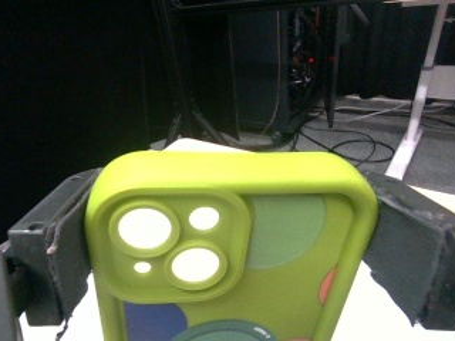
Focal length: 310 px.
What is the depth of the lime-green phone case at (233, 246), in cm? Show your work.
Actual size ≈ 7.2 cm
Opposite edges: (88, 246), (366, 246)
Size in pixels = 366 − 88 = 278 px
Depth = focal length × actual size ÷ size in pixels = 310 × 7.2 ÷ 278 = 8.0 cm
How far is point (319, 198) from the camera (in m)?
0.08
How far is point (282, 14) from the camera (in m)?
1.27
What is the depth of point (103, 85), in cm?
127.8
